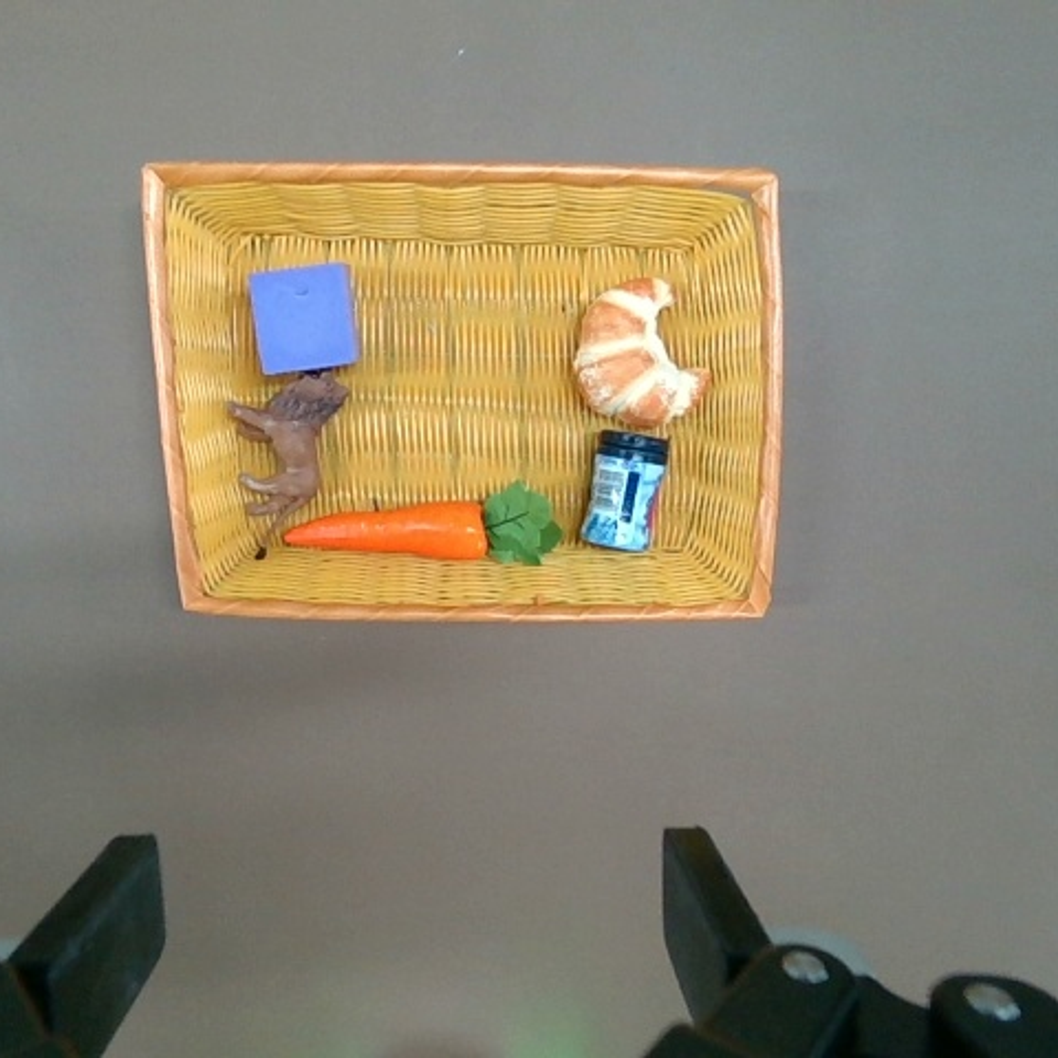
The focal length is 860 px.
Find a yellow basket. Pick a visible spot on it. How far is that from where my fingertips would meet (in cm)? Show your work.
Where the fingertips would meet: pixel (416, 843), depth ≈ 16.4 cm
Yellow basket: pixel (479, 263), depth ≈ 58.8 cm
Ahead = object depth - fingertip depth = 58.8 - 16.4 = 42.4 cm
Right of the fingertips ≈ 1.5 cm
Down from the fingertips ≈ -24.6 cm
Distance = sqrt(ahead^2 + right^2 + down^2) = sqrt(42.4^2 + 1.5^2 + (-24.6)^2) = 49.0 cm
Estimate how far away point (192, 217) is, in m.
0.545
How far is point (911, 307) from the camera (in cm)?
59.4
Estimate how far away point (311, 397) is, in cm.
57.6
